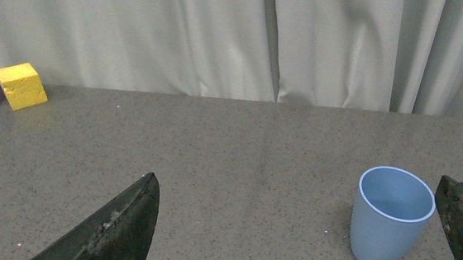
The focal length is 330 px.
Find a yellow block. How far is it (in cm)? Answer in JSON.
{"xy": [22, 85], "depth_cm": 59.8}
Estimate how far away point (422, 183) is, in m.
0.35
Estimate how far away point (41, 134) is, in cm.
55.5
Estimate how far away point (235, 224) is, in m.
0.42
